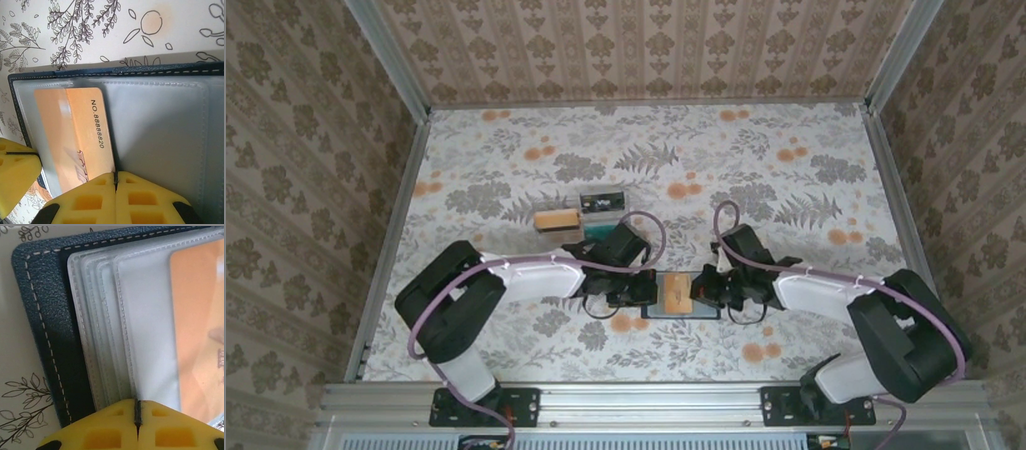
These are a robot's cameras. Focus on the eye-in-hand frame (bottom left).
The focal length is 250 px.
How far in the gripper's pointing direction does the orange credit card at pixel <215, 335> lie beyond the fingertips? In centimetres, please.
2.3 cm

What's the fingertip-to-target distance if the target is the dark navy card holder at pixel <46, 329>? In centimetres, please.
4.8 cm

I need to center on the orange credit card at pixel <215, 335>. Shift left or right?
right

